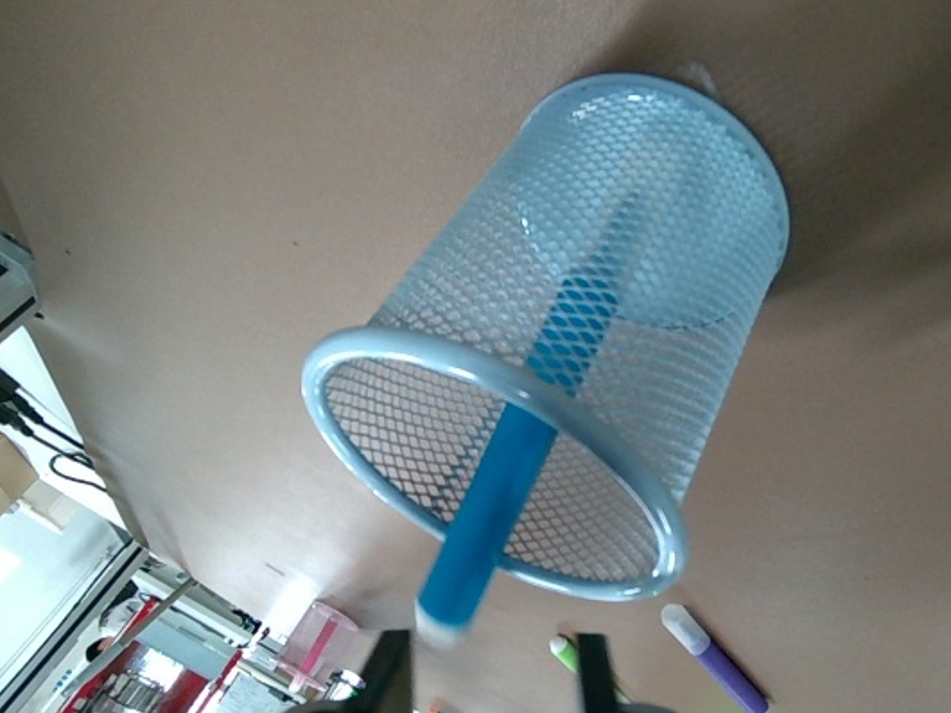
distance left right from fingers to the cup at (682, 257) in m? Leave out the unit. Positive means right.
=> 0.038
